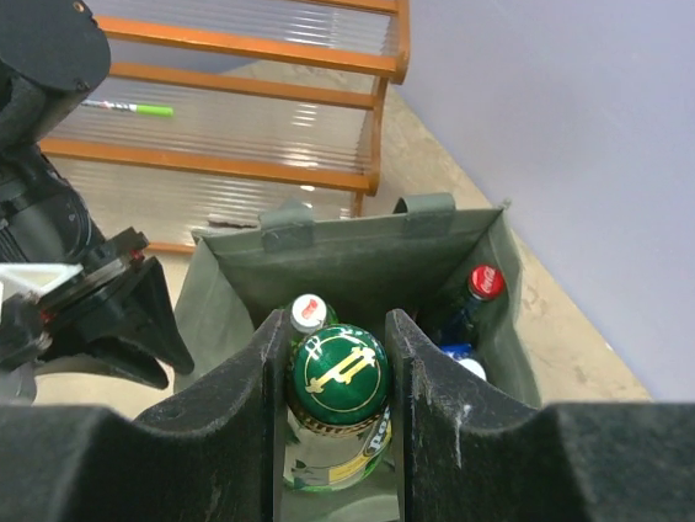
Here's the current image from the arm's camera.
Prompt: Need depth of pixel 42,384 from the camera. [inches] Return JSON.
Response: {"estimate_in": 22.1}

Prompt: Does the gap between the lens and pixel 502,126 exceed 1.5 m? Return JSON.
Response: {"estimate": false}

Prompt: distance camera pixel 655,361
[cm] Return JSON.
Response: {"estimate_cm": 64.0}

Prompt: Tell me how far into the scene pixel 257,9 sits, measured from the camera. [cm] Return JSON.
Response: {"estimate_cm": 48.0}

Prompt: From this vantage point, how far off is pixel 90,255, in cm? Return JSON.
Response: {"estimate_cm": 22.2}

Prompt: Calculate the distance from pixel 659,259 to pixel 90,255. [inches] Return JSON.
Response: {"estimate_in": 23.8}

